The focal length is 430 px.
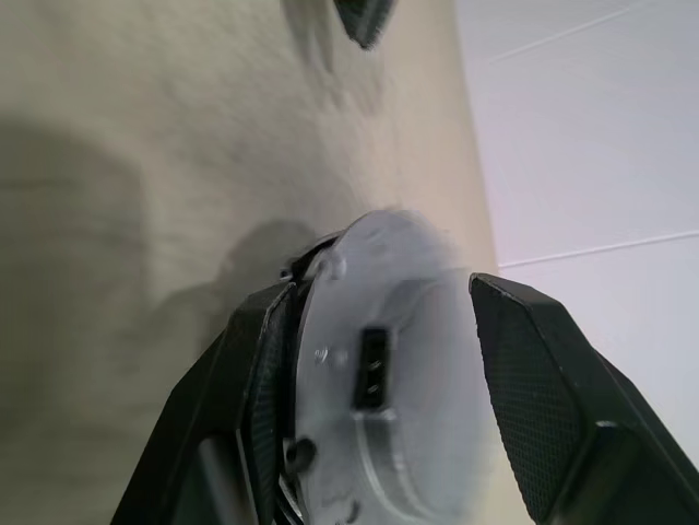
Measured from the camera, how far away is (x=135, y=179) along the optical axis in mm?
92

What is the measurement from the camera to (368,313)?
0.11 metres

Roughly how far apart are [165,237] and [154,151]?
0.02 meters

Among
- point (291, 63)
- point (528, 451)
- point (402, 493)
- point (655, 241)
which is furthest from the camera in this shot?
point (655, 241)

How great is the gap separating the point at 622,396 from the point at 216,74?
121 millimetres

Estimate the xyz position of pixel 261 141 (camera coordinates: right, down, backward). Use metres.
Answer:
(-0.026, -0.038, -0.136)

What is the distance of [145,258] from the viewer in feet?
0.30

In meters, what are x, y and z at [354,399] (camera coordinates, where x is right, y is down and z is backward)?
(0.002, 0.031, -0.098)

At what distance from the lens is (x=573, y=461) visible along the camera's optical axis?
6.1 centimetres

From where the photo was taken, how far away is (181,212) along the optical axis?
0.10 m

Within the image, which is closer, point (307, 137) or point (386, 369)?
point (386, 369)

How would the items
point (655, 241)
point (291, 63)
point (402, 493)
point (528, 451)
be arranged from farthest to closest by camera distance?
point (655, 241)
point (291, 63)
point (402, 493)
point (528, 451)

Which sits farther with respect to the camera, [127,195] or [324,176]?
[324,176]

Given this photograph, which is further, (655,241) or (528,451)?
(655,241)

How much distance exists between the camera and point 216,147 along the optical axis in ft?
0.38

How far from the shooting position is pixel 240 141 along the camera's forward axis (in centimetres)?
12.6

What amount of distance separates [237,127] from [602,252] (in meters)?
0.63

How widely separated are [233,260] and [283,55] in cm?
8.7

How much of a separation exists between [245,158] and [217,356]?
0.07 meters

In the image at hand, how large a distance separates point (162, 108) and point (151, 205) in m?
0.03

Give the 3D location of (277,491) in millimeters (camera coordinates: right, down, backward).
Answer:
(-11, 38, -72)

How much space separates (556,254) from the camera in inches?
25.26

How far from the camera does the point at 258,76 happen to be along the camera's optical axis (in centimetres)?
14.0
